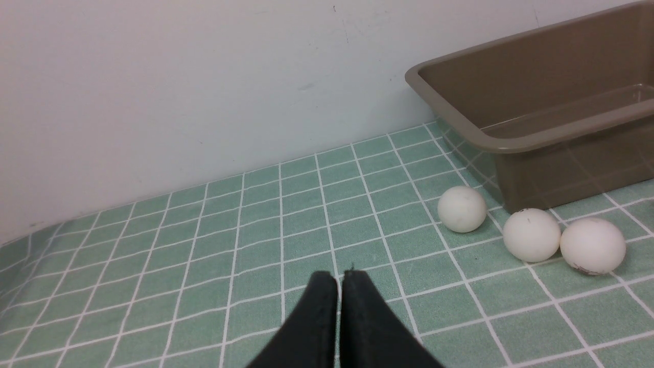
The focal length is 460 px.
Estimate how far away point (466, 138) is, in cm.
35.2
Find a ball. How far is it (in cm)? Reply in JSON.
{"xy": [462, 208], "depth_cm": 37.9}
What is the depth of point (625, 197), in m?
0.389
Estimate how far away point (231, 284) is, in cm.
41.4
